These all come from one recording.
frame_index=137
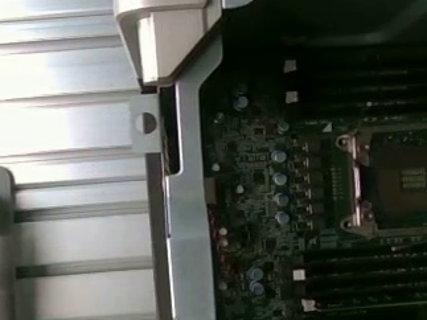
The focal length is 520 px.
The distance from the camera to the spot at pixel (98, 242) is 36 cm.
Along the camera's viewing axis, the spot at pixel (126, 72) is 37 cm out.
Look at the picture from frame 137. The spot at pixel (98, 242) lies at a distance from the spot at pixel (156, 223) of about 5 cm.
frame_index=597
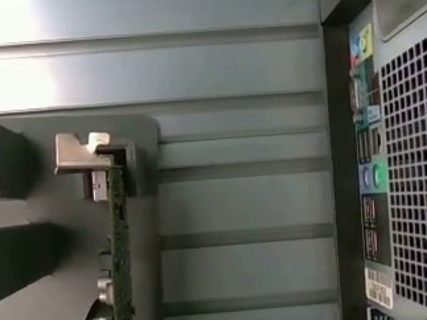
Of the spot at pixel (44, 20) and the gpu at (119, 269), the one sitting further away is the spot at pixel (44, 20).
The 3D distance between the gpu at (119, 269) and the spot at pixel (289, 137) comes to 13 cm.
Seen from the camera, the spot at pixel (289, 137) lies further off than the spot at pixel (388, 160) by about 5 cm.
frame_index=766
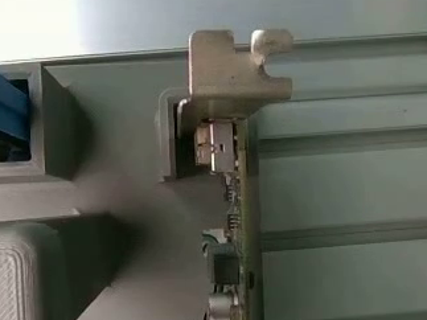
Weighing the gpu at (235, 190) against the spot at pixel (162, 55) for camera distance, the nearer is the gpu at (235, 190).
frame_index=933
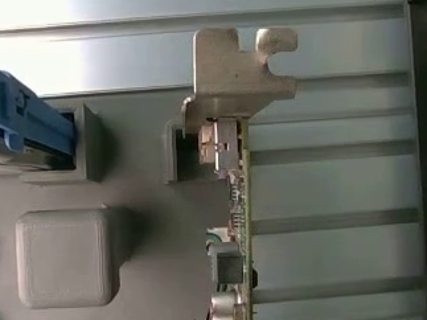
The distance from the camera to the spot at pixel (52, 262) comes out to 15 cm.
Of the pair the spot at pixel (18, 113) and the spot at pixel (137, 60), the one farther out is the spot at pixel (137, 60).
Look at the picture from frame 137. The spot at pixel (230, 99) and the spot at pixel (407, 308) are 19 cm apart.
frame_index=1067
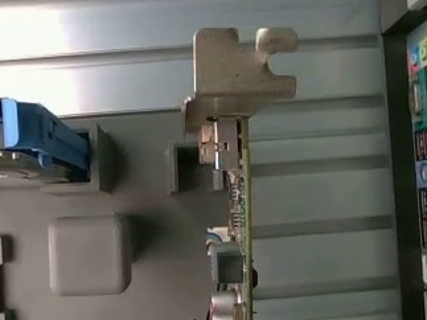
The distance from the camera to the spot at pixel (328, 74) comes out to 35 cm.
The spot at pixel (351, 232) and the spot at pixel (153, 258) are 13 cm apart.
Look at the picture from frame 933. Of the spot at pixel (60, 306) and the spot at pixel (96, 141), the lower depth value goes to the spot at pixel (60, 306).
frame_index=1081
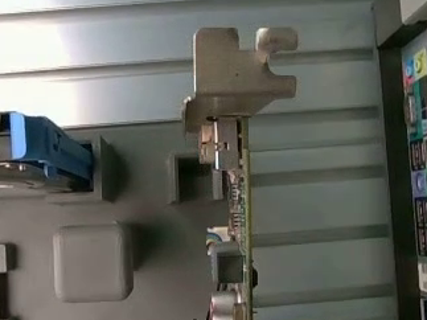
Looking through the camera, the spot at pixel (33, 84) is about 35 cm away.
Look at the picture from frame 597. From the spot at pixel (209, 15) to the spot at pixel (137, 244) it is 14 cm.
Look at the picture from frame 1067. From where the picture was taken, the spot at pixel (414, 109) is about 32 cm away.
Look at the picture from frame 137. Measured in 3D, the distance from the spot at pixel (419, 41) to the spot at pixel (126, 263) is 25 cm.
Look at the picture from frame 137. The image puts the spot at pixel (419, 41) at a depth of 36 cm.
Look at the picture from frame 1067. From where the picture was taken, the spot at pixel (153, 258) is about 33 cm away.
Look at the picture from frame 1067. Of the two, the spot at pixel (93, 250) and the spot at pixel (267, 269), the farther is the spot at pixel (267, 269).
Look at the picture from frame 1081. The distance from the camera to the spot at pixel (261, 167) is 35 cm.
